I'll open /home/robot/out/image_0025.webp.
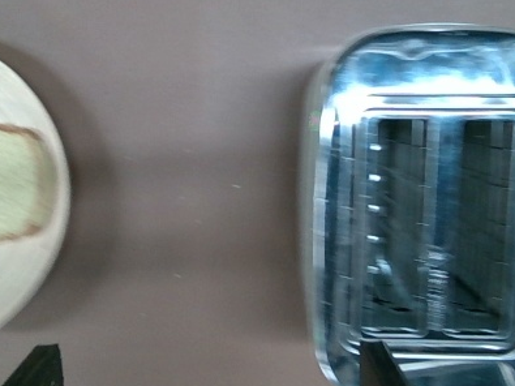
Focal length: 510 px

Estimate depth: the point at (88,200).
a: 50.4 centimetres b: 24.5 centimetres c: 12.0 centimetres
a: 50.4 centimetres
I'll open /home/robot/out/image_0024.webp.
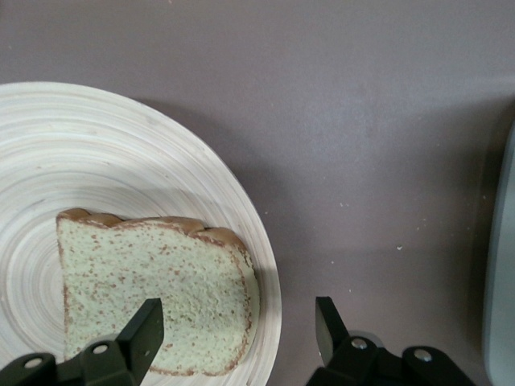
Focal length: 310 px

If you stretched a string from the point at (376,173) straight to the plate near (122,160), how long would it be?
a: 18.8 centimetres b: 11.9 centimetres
a: 18.8 centimetres
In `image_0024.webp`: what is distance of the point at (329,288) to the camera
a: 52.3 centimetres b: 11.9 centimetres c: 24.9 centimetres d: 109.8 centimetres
c: 24.9 centimetres
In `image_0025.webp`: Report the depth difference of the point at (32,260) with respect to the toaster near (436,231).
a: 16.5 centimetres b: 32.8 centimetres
a: 16.5 centimetres
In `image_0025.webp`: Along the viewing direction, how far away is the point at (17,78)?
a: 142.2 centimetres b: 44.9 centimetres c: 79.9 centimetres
b: 44.9 centimetres
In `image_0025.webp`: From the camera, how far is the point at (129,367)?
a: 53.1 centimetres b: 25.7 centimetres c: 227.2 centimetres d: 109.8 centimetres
a: 53.1 centimetres
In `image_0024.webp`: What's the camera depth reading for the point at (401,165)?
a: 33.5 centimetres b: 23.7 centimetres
b: 23.7 centimetres
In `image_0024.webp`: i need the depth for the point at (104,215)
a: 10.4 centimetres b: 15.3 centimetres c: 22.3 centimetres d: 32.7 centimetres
c: 22.3 centimetres
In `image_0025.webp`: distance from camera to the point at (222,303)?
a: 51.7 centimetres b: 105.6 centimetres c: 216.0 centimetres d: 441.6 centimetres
a: 51.7 centimetres
